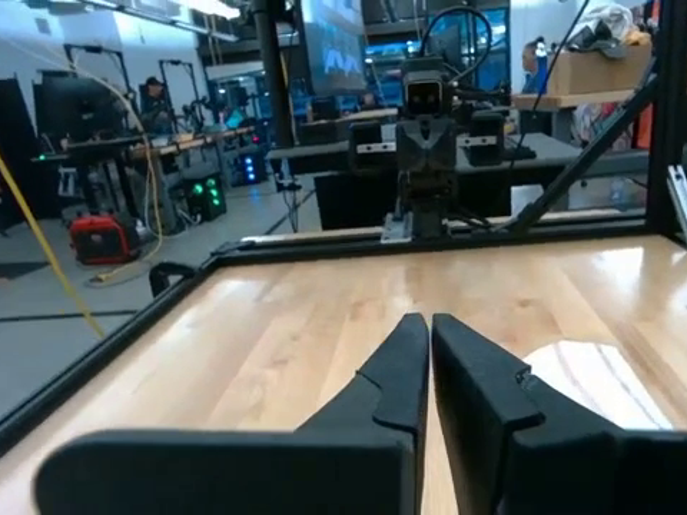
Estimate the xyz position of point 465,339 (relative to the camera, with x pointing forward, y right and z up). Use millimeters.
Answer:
(89, 24, -16)

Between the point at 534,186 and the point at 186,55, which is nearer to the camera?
the point at 534,186

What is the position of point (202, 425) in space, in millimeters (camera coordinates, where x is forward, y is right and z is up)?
(426, -125, -151)

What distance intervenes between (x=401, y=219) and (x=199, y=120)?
4.992 metres

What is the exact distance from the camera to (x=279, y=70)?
1.243 meters

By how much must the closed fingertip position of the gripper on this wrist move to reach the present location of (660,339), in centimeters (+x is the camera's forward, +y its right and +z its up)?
(32.8, 30.0, -6.3)

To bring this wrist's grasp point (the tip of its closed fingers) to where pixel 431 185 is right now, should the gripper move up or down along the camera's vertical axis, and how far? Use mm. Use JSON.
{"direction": "up", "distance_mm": 136}

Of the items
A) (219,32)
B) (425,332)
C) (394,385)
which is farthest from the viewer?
(219,32)

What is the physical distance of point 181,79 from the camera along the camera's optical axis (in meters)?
5.546

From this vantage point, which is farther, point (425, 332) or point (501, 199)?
point (501, 199)

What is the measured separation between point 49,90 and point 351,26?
378.1 centimetres

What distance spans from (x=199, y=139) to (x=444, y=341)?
5.356 meters

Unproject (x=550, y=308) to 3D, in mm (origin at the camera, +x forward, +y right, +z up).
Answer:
(535, 249, -61)

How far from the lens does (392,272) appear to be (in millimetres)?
720

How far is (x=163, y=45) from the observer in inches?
217.41

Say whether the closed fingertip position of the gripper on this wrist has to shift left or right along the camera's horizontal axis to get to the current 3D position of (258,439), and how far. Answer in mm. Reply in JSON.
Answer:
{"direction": "left", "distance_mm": 28}

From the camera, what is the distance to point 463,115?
0.594 metres

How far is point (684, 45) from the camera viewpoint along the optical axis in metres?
0.618

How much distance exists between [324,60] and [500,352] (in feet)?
4.107

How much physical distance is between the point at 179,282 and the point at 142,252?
12.867ft

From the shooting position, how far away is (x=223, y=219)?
5.267 m

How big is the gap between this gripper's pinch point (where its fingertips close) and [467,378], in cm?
3.0

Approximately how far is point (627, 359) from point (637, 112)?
1.430ft

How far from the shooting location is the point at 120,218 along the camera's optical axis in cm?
429.2

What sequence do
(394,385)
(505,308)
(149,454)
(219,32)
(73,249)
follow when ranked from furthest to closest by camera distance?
(219,32) → (73,249) → (505,308) → (394,385) → (149,454)

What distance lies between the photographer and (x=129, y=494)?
0.126 feet
